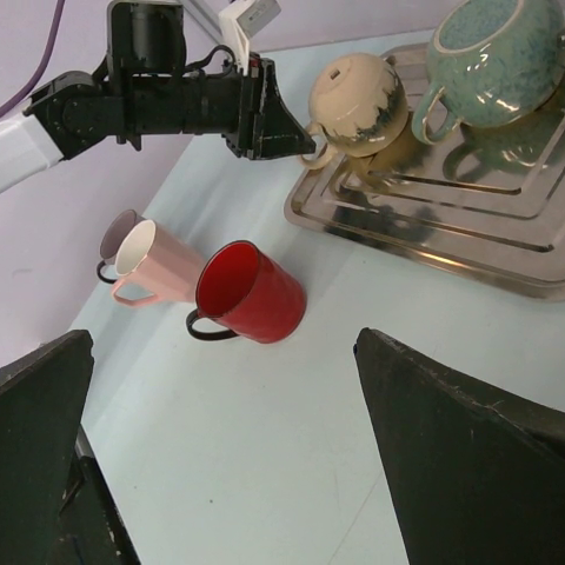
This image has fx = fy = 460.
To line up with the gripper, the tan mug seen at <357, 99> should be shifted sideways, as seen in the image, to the left.
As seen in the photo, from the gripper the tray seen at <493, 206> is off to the right.
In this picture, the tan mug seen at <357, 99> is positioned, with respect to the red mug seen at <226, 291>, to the right.
